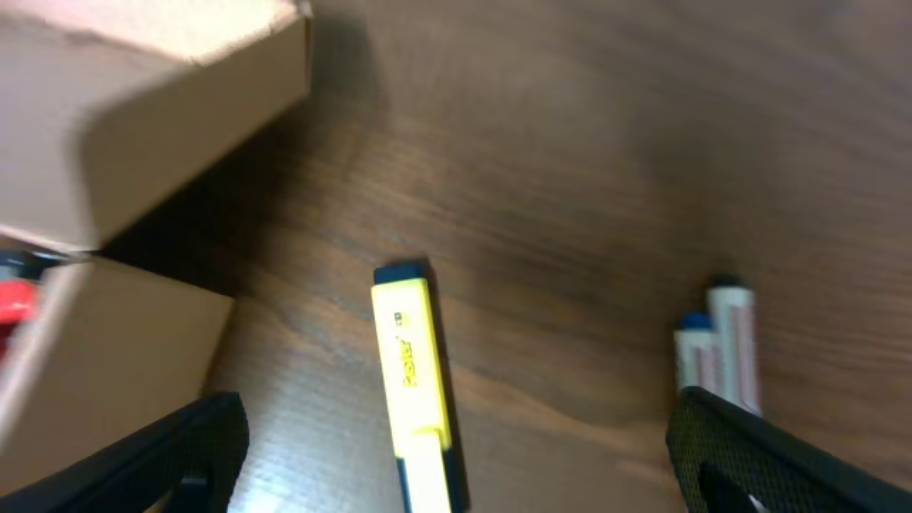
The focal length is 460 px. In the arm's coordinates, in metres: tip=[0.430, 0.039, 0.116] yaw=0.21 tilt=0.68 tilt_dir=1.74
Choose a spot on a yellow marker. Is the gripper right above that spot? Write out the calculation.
Yellow marker: pixel (409, 358)
Where the gripper would land: (443, 396)
Error right in the image ≈ -0.016 m
Error up in the image ≈ 0.017 m
Image right, in the arm's axes = (cos(yaw), sin(yaw)) = (cos(0.21), sin(0.21)) = (0.978, 0.208)
Image up, in the arm's axes = (-sin(yaw), cos(yaw)) = (-0.208, 0.978)
Move = error right × image right + error up × image up = -0.016 × (0.978, 0.208) + 0.017 × (-0.208, 0.978) = (-0.019, 0.013) m
Goal = tip + move = (0.430, 0.039) + (-0.019, 0.013) = (0.411, 0.052) m
Distance to move = √((-0.019)² + 0.013²) = 0.023 m
Lined up (within 0.02 m)? 0.023 ≥ 0.02, so no
